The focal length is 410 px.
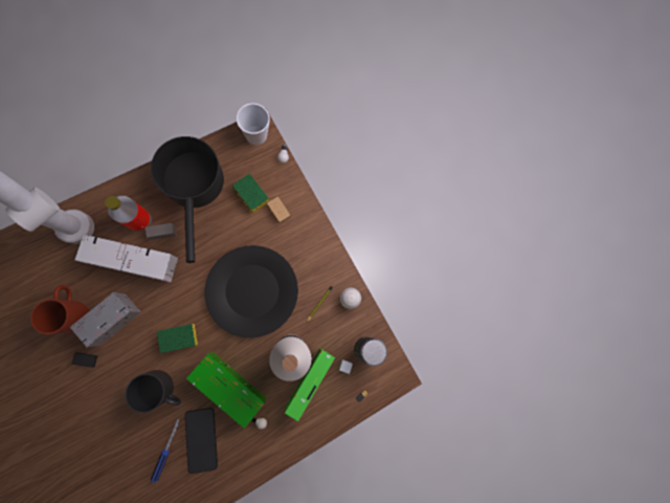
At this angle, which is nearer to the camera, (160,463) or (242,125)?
(160,463)

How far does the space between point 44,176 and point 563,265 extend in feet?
8.90

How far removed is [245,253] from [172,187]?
0.906 feet

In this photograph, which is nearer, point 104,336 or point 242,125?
point 104,336

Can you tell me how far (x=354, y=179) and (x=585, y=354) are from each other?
4.992 feet

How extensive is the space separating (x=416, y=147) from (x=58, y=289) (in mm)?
1805

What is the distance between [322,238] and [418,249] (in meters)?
1.10

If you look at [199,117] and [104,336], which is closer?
[104,336]

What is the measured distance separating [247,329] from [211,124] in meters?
1.44

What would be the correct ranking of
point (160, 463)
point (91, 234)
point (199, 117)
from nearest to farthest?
point (160, 463)
point (91, 234)
point (199, 117)

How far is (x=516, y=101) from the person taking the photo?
7.717ft

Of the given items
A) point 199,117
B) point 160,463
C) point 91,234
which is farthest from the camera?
point 199,117

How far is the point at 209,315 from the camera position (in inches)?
42.81

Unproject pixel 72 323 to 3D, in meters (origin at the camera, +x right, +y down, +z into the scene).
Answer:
(-0.629, 0.172, 0.981)

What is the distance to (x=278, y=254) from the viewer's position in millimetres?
1118

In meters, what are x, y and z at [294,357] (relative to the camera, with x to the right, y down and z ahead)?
(-0.078, 0.206, 0.791)

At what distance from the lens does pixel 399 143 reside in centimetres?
223.5

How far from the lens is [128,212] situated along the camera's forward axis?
98.0 centimetres

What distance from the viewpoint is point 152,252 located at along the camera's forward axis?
40.74 inches

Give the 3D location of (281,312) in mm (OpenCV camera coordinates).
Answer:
(-145, 164, 1096)

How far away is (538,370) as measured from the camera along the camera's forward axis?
82.77 inches

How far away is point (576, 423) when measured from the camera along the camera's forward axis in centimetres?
207.6

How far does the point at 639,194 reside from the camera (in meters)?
2.33
